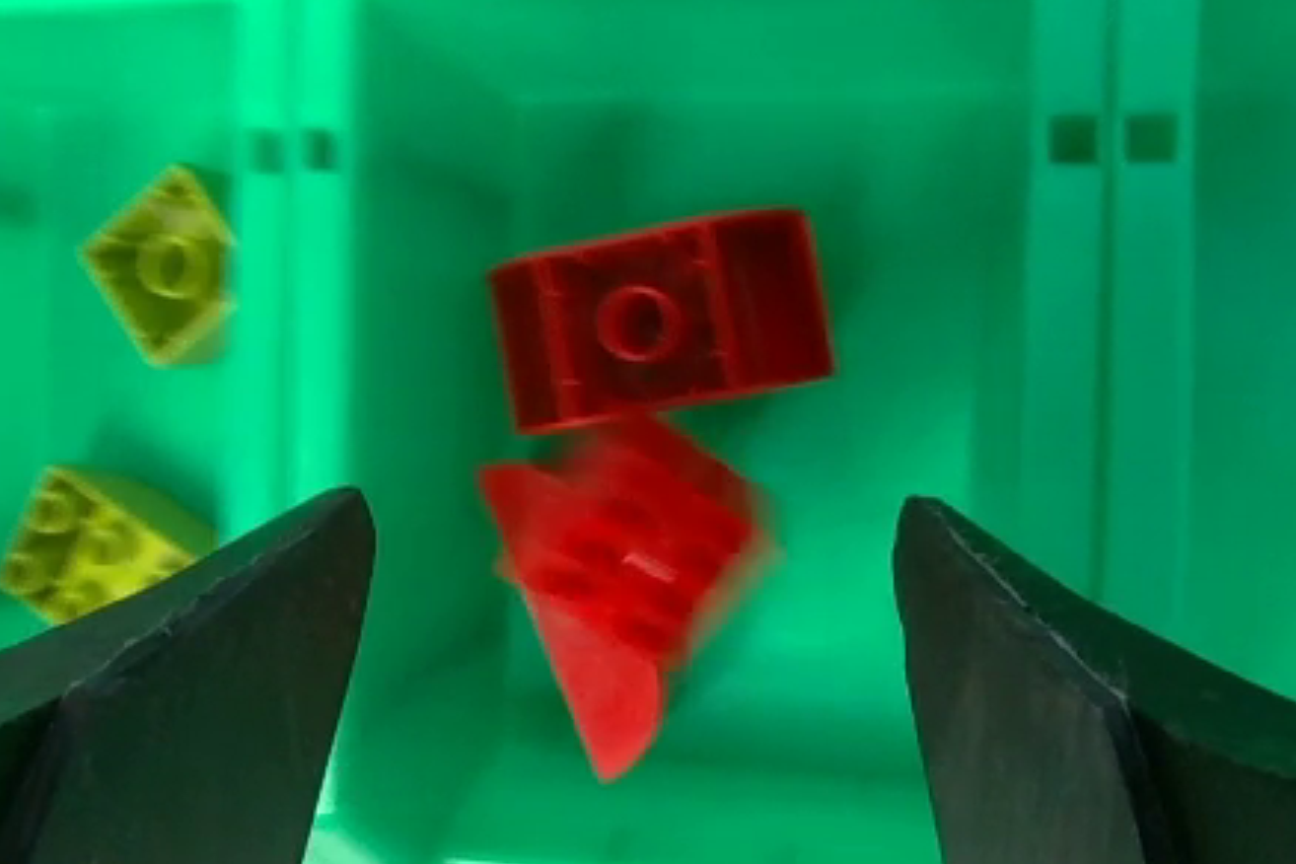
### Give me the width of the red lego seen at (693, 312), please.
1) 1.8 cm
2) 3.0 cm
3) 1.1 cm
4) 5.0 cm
2

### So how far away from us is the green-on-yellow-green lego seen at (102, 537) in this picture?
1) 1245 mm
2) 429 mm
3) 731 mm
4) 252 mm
4

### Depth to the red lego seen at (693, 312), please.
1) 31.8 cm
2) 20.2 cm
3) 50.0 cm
2

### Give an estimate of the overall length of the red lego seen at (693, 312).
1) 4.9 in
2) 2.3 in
2

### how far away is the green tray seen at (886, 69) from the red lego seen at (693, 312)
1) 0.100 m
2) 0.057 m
2

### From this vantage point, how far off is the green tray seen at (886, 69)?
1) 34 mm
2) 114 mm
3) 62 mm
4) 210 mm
4

